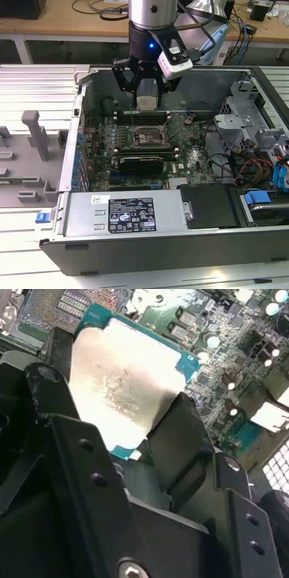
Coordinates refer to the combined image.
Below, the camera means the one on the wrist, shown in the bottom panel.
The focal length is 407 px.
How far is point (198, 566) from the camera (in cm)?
8.1
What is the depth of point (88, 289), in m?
0.256
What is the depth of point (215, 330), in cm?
27.2
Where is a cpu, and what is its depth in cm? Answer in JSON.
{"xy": [125, 378], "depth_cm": 14.4}
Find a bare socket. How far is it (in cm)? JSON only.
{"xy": [74, 295], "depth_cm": 25.9}
